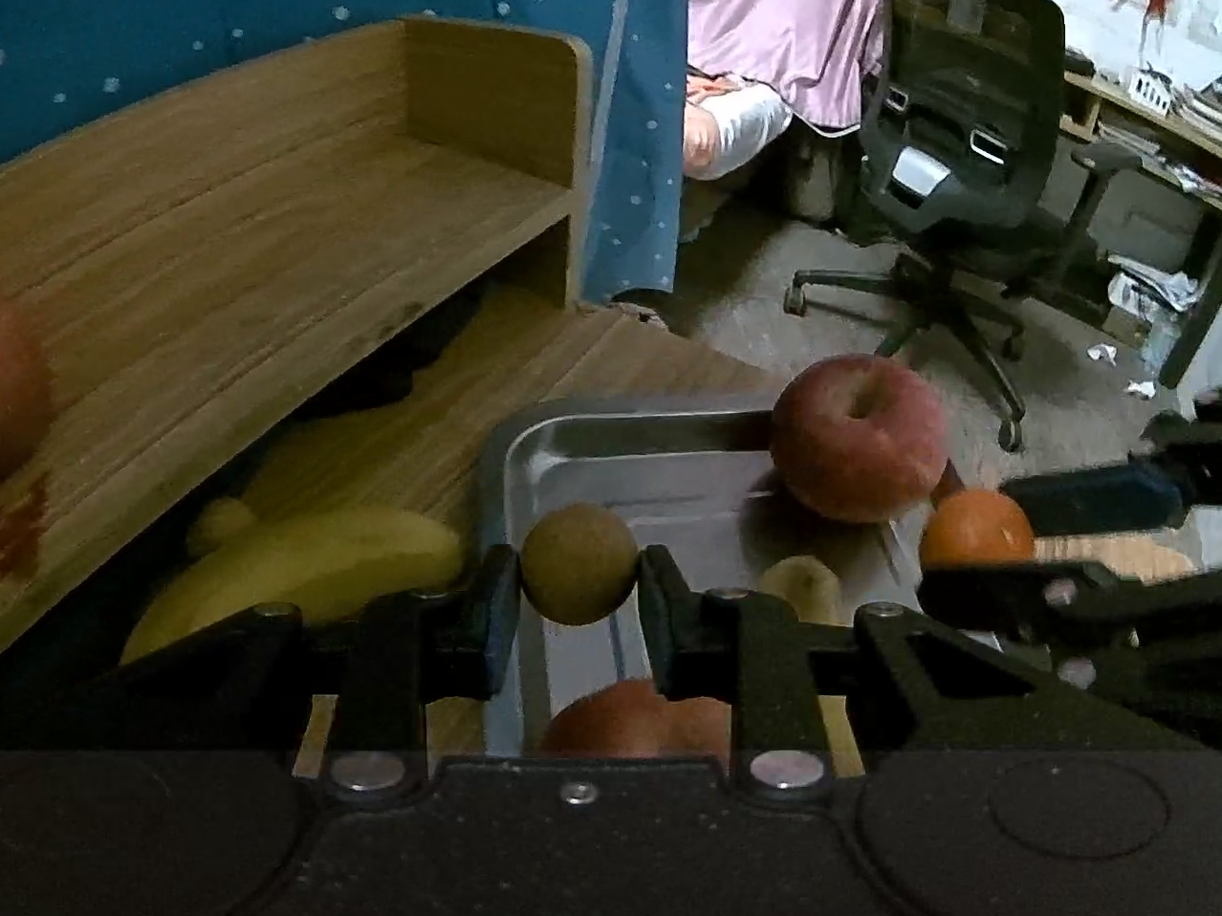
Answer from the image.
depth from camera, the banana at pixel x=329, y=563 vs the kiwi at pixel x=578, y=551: farther
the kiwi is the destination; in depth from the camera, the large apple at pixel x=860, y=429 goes closer
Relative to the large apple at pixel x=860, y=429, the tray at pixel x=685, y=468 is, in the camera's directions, 55mm to the left, 18mm down and 49mm forward.
